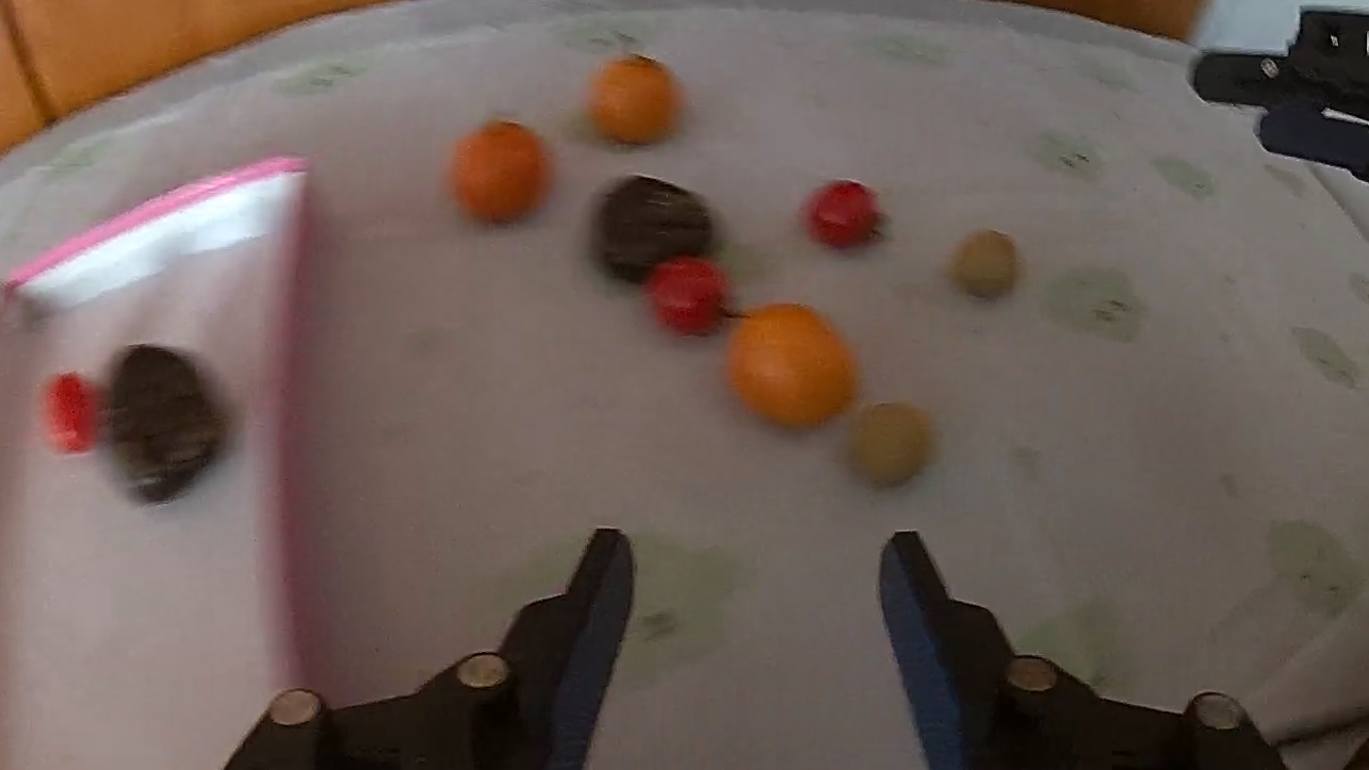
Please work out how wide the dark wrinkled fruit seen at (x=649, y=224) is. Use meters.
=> 0.041
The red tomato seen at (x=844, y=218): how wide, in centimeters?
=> 2.8
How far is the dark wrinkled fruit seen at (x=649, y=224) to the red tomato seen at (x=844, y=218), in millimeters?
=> 74
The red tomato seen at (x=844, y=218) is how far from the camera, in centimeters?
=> 24.0
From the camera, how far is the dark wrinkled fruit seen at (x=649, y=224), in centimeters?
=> 21.5
